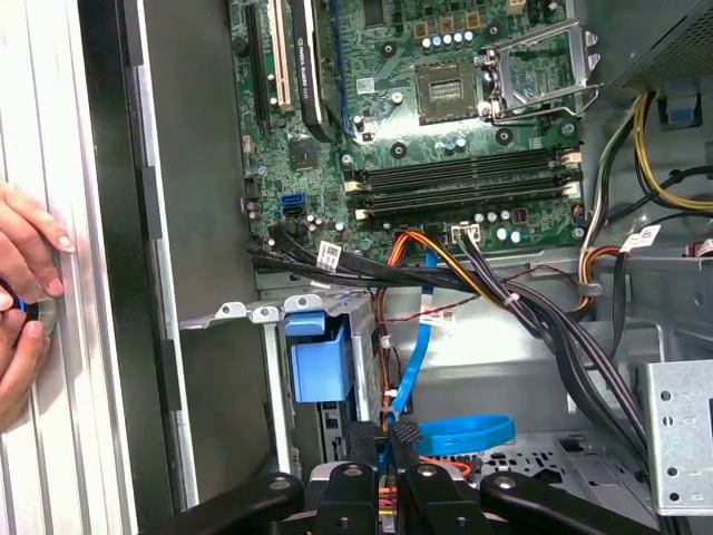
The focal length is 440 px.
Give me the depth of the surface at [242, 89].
Approximately 34.1 cm.
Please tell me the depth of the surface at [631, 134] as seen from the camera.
Approximately 30.2 cm.
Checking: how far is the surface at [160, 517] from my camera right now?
Approximately 19.1 cm.
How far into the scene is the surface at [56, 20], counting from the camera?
Approximately 38.6 cm.
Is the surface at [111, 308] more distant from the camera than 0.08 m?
Yes.
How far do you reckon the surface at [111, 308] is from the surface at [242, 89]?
Approximately 21.9 cm.
